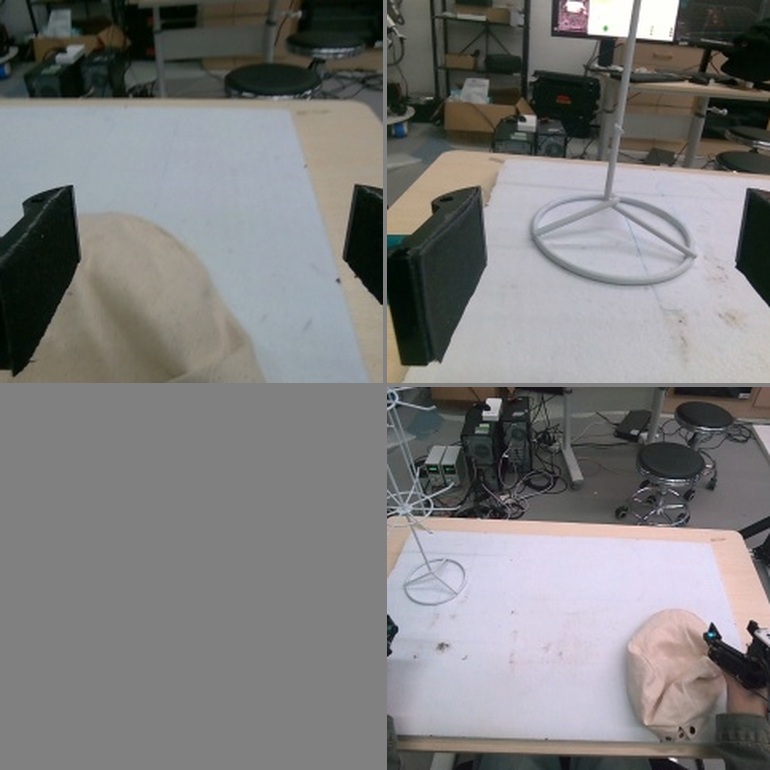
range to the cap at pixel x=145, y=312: 15 cm
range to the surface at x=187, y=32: 184 cm
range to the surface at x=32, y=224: 7 cm
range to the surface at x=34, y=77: 153 cm
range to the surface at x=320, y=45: 146 cm
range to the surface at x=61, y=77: 157 cm
